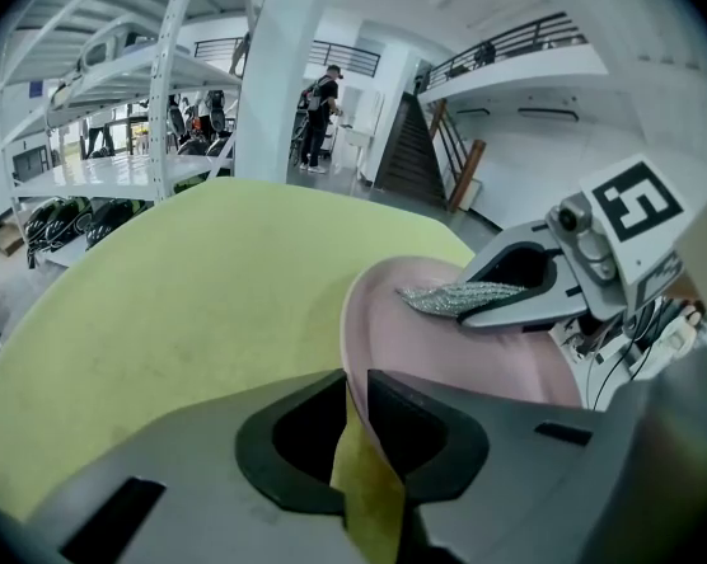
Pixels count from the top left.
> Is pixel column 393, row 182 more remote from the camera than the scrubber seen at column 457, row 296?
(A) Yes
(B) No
(A) Yes
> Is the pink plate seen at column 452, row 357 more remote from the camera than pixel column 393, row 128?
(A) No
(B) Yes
(A) No
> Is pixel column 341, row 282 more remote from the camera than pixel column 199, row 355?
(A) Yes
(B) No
(A) Yes
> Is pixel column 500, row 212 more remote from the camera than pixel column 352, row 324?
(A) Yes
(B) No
(A) Yes
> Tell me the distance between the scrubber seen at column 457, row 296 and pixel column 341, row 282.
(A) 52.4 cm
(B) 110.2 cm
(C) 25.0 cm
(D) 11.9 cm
(D) 11.9 cm
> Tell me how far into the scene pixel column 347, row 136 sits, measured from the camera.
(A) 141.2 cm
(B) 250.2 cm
(B) 250.2 cm
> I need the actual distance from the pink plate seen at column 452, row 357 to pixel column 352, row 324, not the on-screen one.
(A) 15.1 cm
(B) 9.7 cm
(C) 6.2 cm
(B) 9.7 cm
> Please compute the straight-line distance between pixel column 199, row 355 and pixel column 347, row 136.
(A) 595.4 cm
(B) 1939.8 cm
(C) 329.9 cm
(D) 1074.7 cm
(C) 329.9 cm
